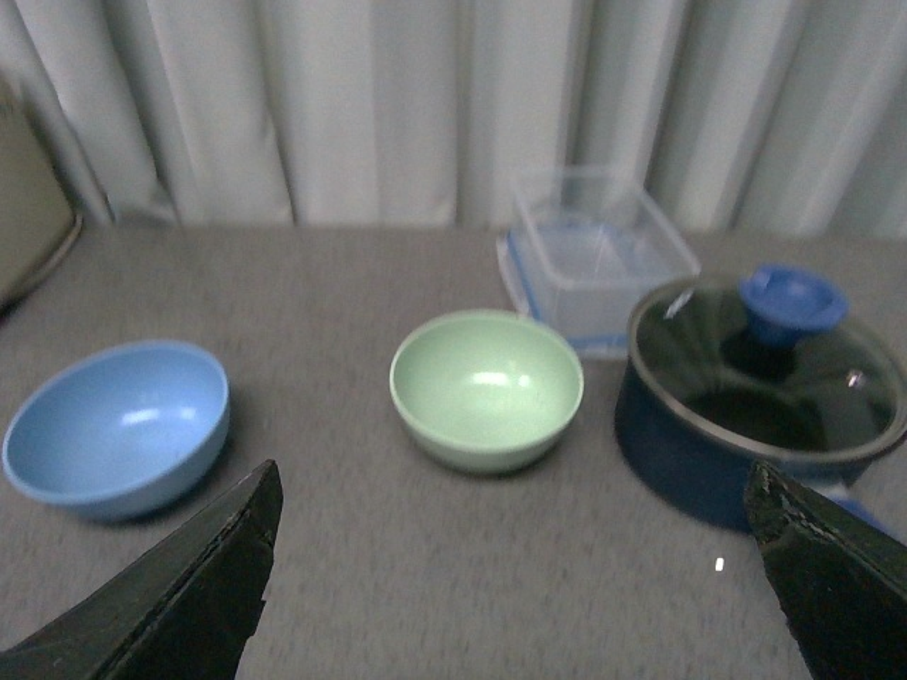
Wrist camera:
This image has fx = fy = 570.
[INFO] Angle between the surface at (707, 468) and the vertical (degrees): 5
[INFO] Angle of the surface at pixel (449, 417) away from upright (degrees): 82
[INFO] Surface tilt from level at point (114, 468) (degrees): 8
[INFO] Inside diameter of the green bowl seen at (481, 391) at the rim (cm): 12.2
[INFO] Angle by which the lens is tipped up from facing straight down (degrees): 50
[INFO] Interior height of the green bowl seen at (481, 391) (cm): 5.0
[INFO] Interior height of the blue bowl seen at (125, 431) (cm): 4.8
